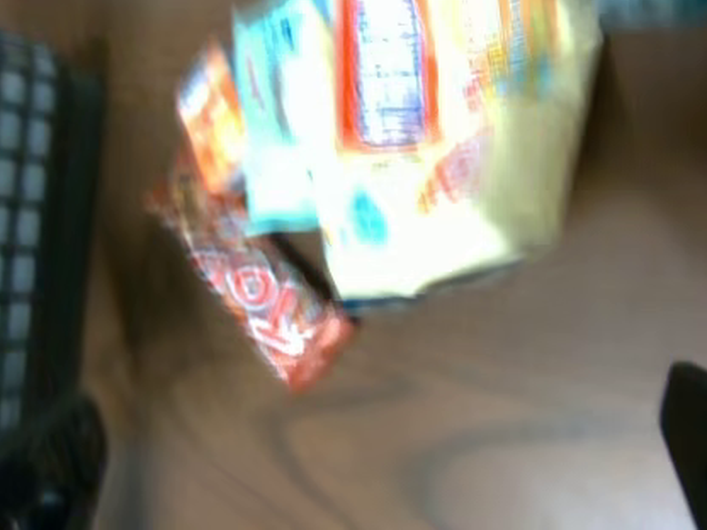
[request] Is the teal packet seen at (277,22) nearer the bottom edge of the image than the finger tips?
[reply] no
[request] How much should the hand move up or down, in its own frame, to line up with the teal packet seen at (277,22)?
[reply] up by 47 millimetres
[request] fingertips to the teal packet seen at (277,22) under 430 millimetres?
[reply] yes
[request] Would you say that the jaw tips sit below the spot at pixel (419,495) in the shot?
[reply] no
